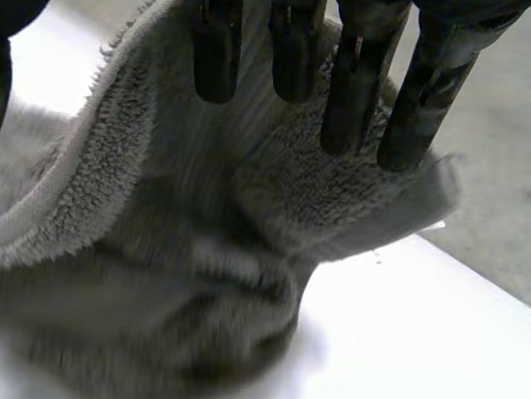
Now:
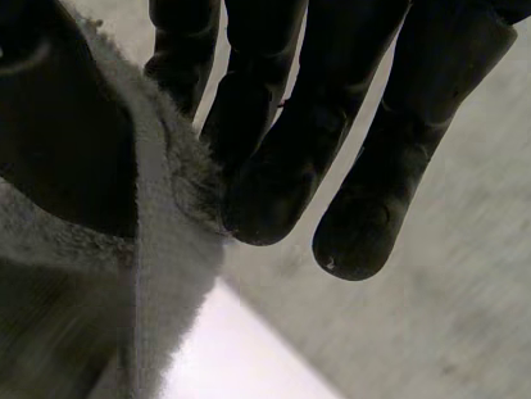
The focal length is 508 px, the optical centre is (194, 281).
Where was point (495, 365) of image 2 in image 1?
out of view
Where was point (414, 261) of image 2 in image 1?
[490, 100]
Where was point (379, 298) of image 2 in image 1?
[457, 143]
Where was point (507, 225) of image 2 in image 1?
out of view
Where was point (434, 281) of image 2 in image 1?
[511, 116]
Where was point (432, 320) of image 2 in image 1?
[513, 153]
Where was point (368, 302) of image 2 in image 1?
[448, 149]
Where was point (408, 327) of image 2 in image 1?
[489, 165]
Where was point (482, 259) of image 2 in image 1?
out of view
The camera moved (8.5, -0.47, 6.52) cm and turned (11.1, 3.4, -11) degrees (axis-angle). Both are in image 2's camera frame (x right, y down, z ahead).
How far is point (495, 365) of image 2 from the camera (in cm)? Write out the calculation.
Match in image 1: out of view, so can't triangulate
Estimated depth ≈ 51.7 cm
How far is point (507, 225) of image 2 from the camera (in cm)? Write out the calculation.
Match in image 1: out of view, so can't triangulate
Estimated depth ≈ 50.0 cm
